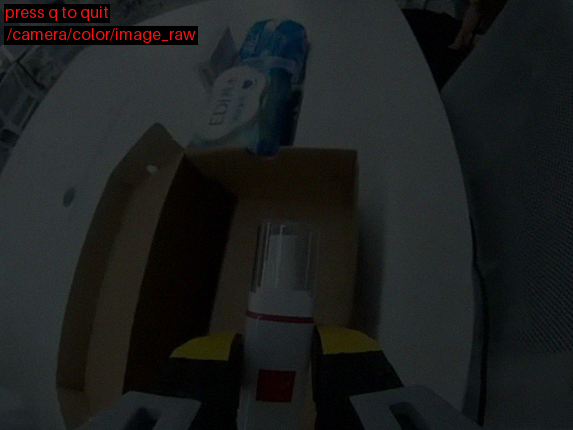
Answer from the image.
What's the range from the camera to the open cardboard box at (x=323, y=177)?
It's 236 mm away.
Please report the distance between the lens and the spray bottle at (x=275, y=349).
Approximately 97 mm.
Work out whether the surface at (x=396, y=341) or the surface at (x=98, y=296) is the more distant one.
My answer is the surface at (x=98, y=296).
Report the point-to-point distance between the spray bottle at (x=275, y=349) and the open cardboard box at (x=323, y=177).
Somewhere around 167 mm.
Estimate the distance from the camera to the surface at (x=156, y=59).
It's about 493 mm away.
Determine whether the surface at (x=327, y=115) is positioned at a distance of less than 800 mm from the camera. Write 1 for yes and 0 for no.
1
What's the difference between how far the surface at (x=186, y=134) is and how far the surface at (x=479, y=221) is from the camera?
By about 108 mm.
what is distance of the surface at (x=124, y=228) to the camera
The camera is 299 mm from the surface at (x=124, y=228).
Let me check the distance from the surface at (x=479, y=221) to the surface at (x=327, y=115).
~231 mm
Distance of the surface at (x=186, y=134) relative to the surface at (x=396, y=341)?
~371 mm
